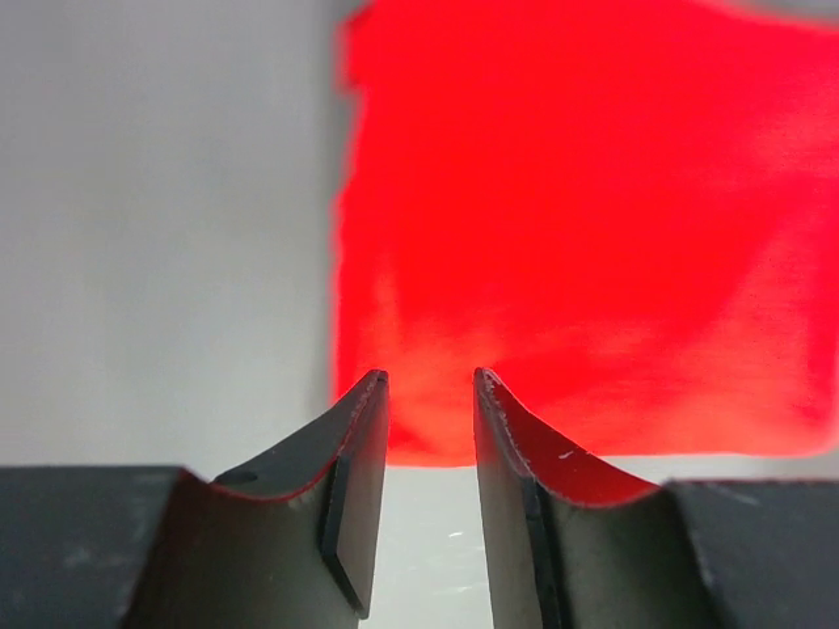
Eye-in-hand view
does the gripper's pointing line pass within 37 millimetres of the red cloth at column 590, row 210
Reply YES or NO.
NO

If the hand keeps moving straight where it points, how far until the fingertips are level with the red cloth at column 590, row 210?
81 millimetres

